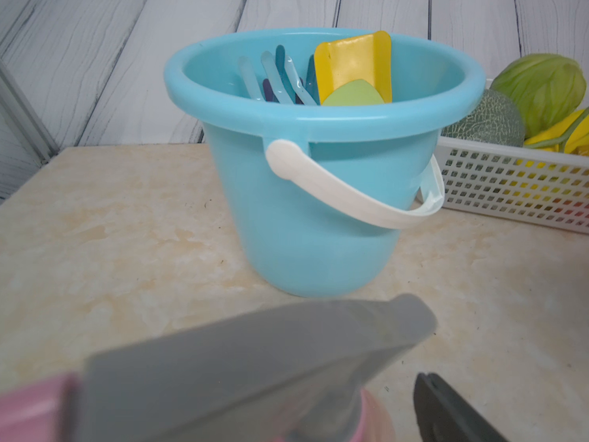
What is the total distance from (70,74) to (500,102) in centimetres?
63.0

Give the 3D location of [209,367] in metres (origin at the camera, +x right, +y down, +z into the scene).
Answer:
(-0.064, 0.104, 0.200)

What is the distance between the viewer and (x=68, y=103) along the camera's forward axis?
1.596ft

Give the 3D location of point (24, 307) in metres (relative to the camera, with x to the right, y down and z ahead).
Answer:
(-0.237, 0.071, 0.241)

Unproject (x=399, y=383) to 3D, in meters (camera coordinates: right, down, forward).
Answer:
(0.079, 0.115, 0.193)

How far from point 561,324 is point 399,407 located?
0.580 ft

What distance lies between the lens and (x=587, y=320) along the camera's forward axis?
229 millimetres

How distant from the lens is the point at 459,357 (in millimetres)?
206

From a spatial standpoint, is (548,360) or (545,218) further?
(545,218)

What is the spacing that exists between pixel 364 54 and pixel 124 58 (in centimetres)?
41.4

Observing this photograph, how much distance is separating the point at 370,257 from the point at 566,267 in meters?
0.243

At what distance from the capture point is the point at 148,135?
1.704 ft

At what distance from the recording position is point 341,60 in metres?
0.237

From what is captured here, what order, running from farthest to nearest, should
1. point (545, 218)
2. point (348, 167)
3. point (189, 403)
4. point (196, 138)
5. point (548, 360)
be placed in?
point (196, 138) > point (545, 218) > point (548, 360) > point (348, 167) > point (189, 403)

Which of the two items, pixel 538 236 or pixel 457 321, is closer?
pixel 457 321

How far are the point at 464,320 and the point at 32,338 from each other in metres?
0.365

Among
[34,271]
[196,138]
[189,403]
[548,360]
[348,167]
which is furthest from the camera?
[196,138]

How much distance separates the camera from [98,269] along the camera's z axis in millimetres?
273

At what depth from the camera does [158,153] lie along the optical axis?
0.464 m

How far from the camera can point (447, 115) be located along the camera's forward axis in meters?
0.124

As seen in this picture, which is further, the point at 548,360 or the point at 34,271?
the point at 34,271

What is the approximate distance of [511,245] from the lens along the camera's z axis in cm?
29.3

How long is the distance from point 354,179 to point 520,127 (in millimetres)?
279
